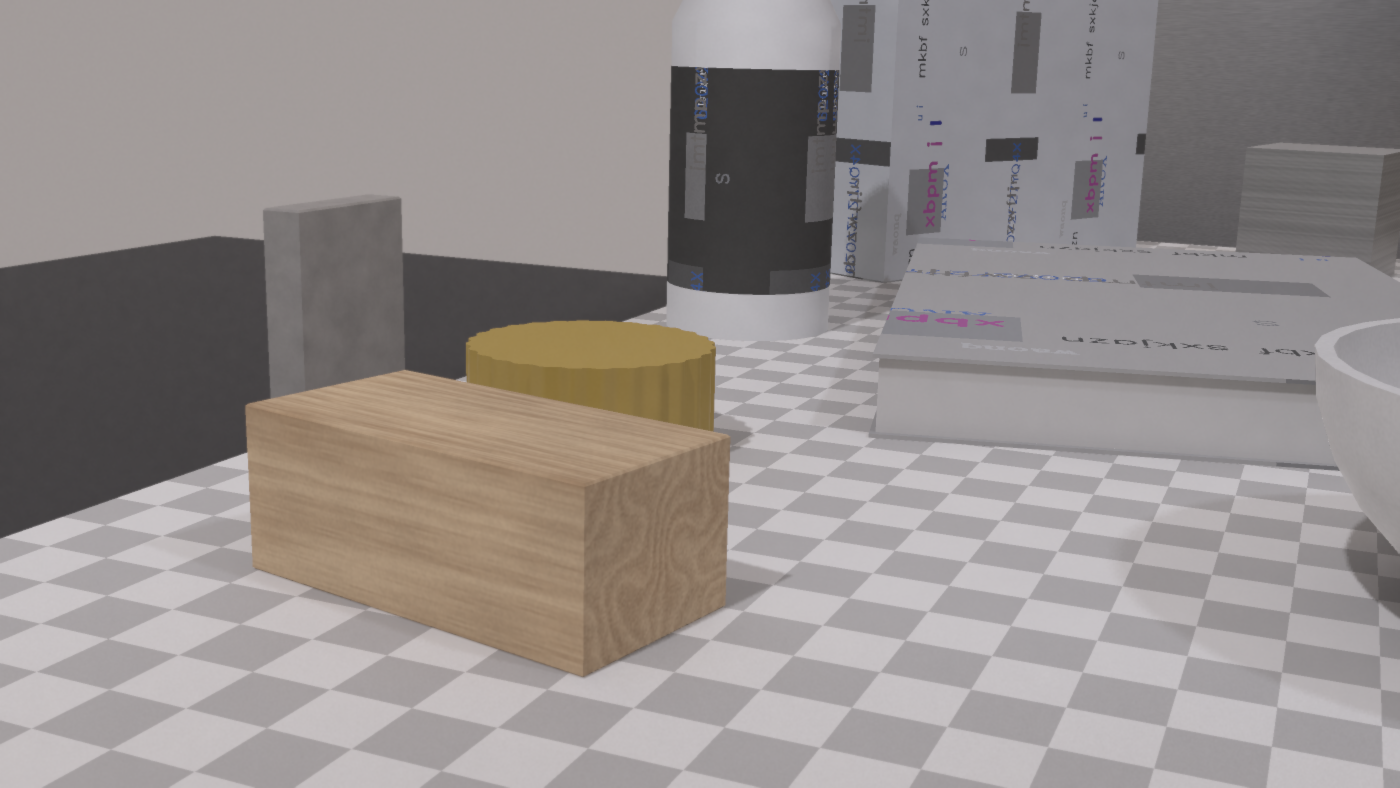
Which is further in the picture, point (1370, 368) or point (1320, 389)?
point (1370, 368)

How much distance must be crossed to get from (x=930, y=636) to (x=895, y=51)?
387mm

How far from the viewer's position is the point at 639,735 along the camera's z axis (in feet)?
0.669

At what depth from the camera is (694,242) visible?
48.0 cm

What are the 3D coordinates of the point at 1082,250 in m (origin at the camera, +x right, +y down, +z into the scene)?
(0.143, -0.054, 0.559)

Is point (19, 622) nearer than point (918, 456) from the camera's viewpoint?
Yes

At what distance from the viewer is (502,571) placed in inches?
8.96

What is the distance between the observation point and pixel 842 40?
0.605m

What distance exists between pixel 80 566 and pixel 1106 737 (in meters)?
0.175

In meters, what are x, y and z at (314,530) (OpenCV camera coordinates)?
(-0.065, 0.023, 0.252)

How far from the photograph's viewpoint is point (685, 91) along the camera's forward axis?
474 mm

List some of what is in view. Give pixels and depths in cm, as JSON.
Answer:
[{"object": "block", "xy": [492, 513], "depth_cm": 22.7}]

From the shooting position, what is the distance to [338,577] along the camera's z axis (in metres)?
0.251

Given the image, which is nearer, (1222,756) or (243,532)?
(1222,756)

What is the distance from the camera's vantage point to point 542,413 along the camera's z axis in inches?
10.05

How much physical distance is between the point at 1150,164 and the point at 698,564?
1.765 m

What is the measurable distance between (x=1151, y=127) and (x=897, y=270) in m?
1.384

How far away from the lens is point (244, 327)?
14.385 ft
